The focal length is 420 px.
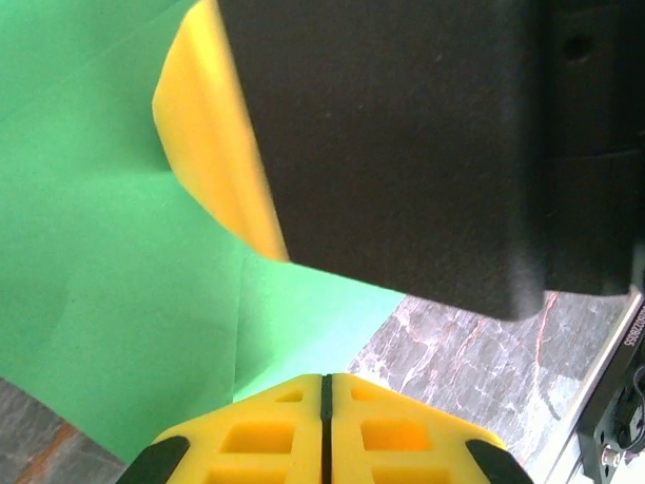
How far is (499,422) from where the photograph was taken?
192 millimetres

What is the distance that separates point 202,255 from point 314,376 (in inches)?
1.41

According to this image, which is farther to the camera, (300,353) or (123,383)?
(300,353)

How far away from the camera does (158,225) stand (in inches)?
3.34

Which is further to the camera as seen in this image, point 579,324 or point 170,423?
point 579,324

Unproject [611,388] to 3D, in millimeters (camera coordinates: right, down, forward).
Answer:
(191, 97, 272)

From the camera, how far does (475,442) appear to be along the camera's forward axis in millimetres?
62

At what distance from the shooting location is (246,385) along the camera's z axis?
0.103m

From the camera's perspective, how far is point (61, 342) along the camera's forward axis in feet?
0.251

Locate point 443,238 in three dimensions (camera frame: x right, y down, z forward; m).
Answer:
(0.014, 0.000, 0.050)

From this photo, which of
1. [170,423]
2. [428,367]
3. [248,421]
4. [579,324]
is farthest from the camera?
[579,324]

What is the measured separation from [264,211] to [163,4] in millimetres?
53

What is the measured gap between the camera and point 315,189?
2.09 inches

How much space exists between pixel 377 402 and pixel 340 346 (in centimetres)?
4.7

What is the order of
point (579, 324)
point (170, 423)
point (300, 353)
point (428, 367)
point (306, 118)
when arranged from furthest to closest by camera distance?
point (579, 324), point (428, 367), point (300, 353), point (170, 423), point (306, 118)

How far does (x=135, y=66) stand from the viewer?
78 mm

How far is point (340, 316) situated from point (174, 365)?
0.159ft

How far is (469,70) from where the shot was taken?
40 mm

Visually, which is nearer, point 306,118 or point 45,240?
point 306,118

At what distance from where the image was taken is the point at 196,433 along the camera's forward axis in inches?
2.54

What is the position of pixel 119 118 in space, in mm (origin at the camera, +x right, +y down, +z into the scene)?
(-38, -23, 78)

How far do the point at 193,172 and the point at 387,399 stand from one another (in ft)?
0.176

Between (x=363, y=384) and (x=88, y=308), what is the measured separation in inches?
2.18
